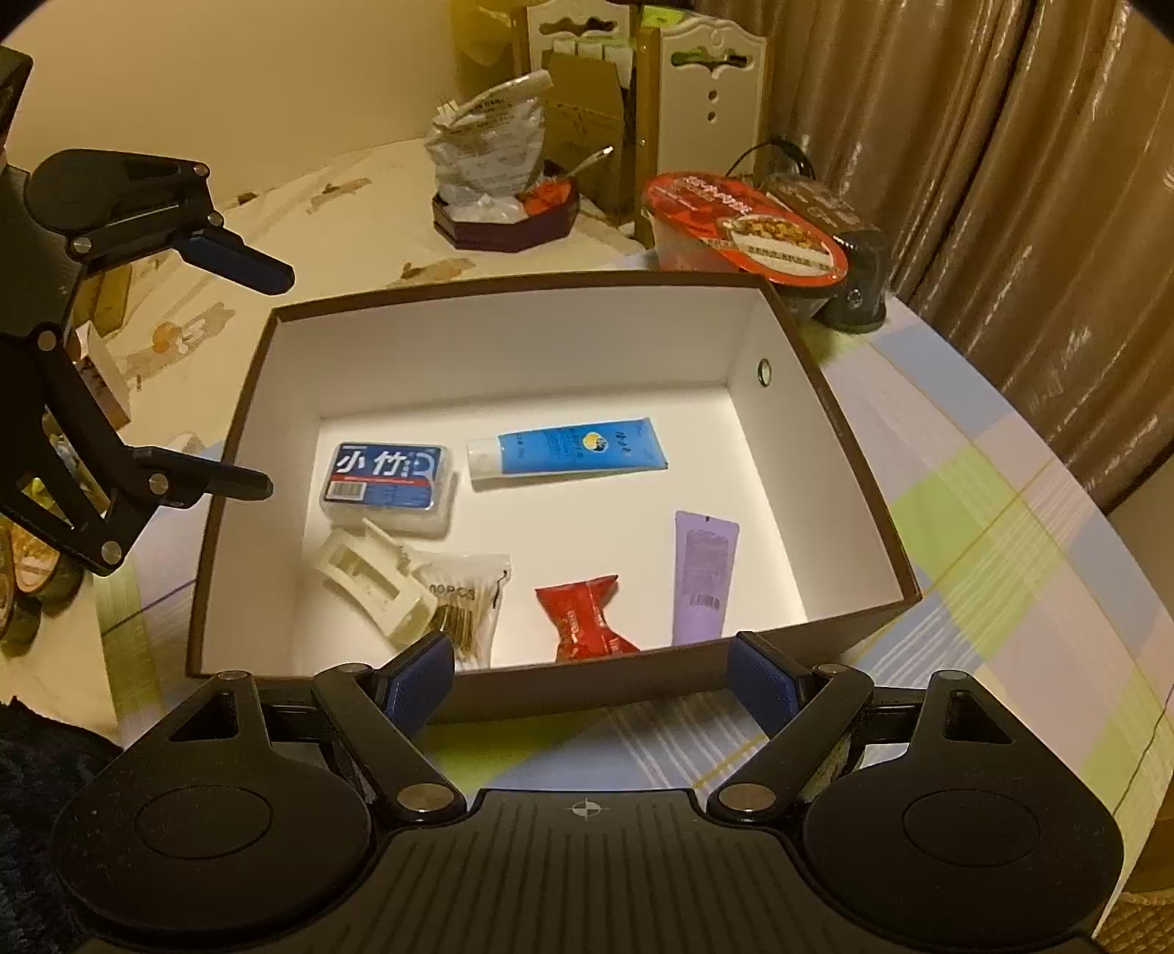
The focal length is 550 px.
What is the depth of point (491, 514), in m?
0.36
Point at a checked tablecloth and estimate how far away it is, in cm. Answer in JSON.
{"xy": [991, 529], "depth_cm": 37.6}
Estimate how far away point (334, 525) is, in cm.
35.1
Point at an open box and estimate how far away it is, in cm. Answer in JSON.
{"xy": [844, 470], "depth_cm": 27.5}
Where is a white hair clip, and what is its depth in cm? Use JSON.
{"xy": [375, 580], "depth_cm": 29.4}
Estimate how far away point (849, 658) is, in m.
0.32
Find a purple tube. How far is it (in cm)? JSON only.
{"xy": [705, 580], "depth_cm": 32.2}
